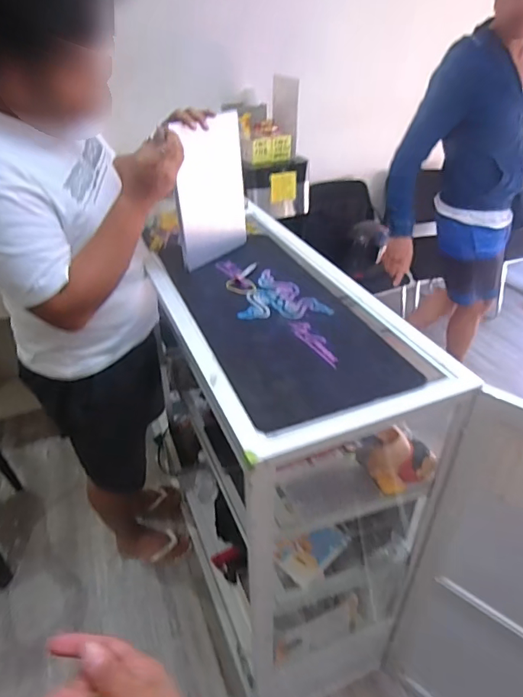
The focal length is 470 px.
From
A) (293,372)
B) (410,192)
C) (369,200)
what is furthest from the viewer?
(369,200)

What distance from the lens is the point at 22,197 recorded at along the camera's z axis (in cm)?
80.0

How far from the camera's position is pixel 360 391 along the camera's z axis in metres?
0.720

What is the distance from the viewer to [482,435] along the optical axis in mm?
769

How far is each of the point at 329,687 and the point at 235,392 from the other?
1.048 m

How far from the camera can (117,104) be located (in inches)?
83.18

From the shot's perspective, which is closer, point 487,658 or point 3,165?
point 3,165

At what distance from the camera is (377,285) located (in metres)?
2.076

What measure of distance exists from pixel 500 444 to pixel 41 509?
1.597 meters

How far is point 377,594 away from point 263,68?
2020 millimetres

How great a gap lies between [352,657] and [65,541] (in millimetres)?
1018

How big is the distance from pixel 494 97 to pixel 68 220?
4.584 ft

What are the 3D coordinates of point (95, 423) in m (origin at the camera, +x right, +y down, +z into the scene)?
(-0.405, 0.184, 1.137)

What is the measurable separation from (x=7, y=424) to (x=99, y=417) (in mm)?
1169

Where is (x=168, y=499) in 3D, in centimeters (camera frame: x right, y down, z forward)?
(-33.8, 55.6, 169.8)

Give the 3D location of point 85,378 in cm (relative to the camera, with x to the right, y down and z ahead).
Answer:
(-39.9, 6.8, 106.0)

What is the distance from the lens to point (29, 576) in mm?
1508

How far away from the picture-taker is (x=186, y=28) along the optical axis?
6.513 ft

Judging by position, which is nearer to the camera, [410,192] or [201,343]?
[201,343]

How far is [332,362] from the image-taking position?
0.778 metres

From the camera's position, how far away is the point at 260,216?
53.67 inches

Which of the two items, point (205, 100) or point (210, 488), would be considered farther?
point (205, 100)

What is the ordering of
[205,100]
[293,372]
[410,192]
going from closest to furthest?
[293,372] < [410,192] < [205,100]
